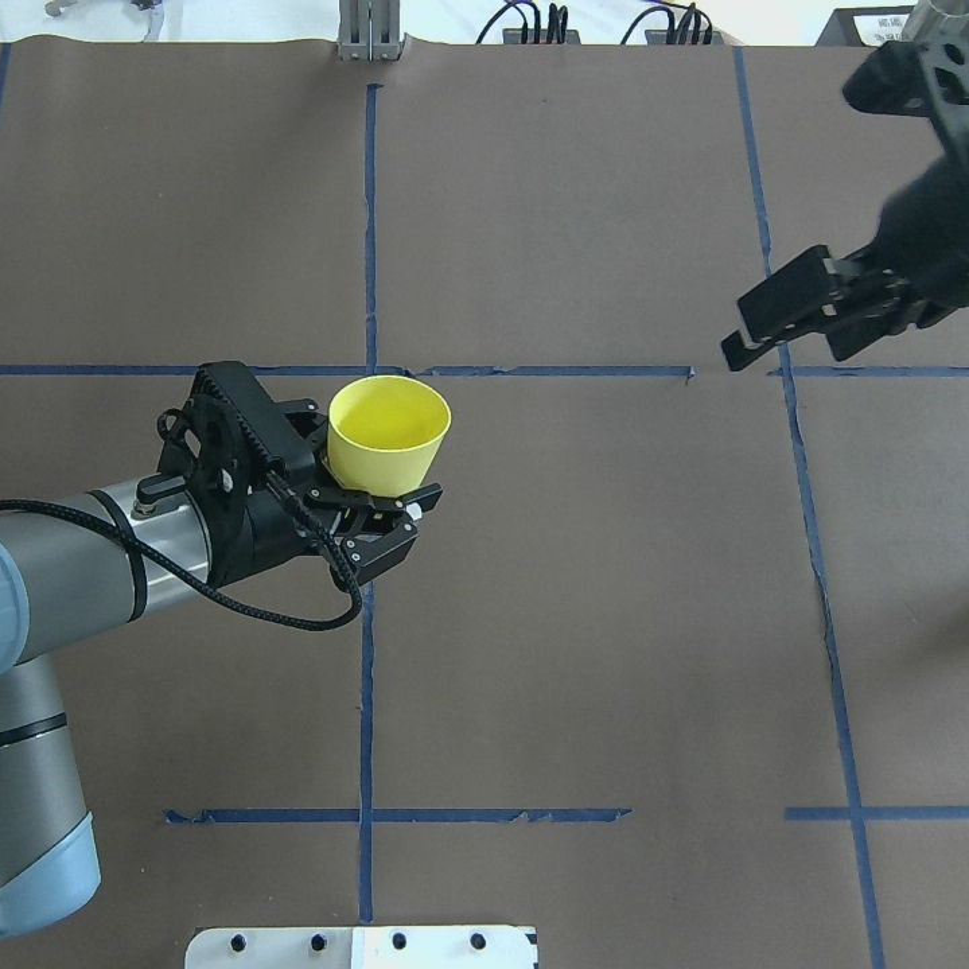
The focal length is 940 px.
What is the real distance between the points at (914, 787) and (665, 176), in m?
0.623
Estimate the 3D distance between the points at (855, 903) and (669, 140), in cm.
74.0
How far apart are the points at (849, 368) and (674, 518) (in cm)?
23.4
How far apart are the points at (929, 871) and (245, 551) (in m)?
0.613
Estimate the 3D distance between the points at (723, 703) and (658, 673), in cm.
5.8
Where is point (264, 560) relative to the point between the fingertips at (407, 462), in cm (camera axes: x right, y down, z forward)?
-8.5, 6.0, -10.2
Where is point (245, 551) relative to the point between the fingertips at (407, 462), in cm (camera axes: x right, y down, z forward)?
-9.4, 5.3, -11.9
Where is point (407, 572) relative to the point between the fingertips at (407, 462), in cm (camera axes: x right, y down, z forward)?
0.3, 9.3, 17.4
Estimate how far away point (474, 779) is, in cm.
76.6
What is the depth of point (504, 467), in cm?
86.3
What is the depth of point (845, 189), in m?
0.977
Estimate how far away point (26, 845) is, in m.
0.520
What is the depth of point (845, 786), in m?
0.765
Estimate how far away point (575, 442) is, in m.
0.871
